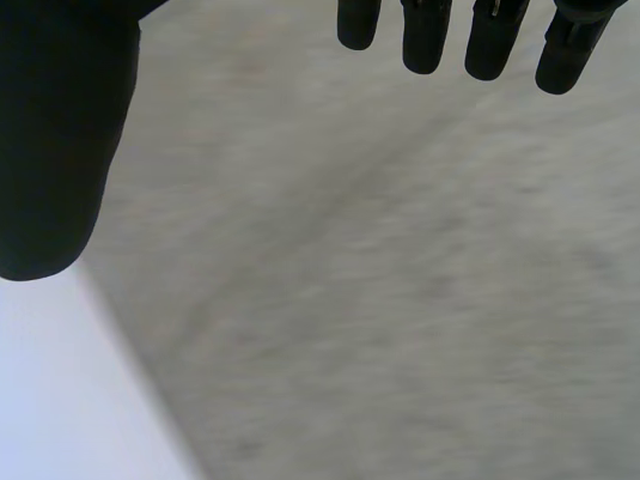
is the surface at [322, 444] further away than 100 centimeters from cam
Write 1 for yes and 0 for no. 0
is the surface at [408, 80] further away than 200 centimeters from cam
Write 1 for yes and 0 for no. 0
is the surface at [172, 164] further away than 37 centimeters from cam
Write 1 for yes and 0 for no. 1
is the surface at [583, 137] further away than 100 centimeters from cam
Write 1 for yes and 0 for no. 0
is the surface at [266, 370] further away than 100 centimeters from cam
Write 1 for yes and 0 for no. 0
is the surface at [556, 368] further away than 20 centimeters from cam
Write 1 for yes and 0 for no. 1
